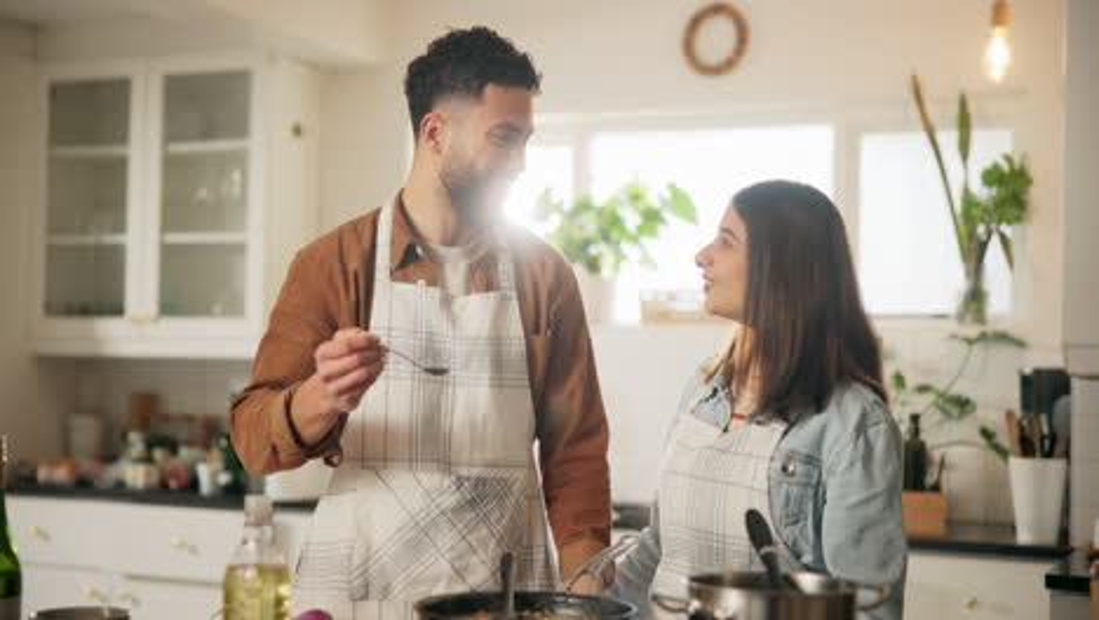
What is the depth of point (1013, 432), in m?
3.629
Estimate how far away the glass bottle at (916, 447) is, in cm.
373.6
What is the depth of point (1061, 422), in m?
3.627
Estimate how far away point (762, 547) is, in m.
1.438
